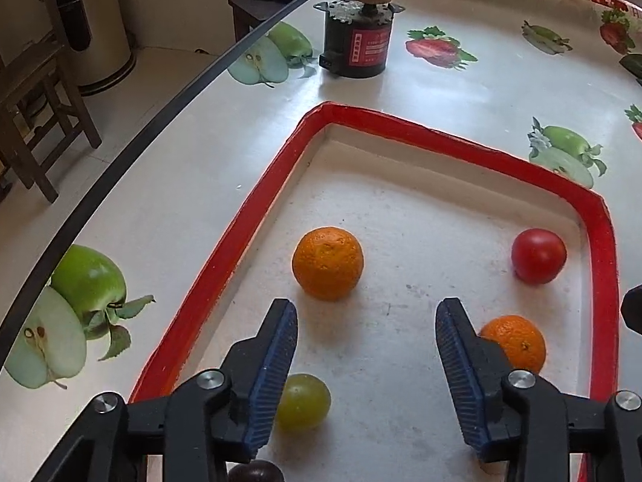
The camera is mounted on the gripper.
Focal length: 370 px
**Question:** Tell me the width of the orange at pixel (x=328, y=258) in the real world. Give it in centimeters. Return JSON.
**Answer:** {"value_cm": 3.3}

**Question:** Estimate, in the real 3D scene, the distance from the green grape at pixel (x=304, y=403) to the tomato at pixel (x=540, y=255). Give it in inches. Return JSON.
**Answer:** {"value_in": 5.5}

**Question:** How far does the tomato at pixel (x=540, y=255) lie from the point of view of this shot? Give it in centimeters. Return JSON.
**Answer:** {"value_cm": 18.6}

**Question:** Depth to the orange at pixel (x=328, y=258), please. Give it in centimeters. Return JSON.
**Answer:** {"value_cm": 17.0}

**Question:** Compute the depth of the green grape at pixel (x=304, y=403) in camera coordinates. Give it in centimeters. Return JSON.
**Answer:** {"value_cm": 13.6}

